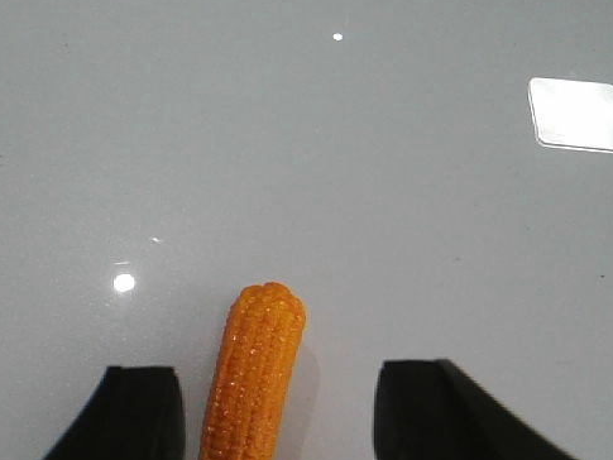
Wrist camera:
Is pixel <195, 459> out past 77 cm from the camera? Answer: nope
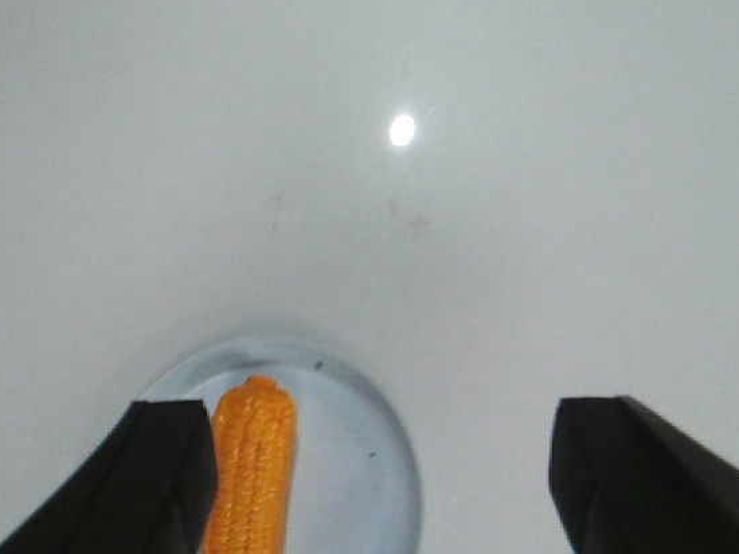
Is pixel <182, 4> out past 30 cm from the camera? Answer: yep
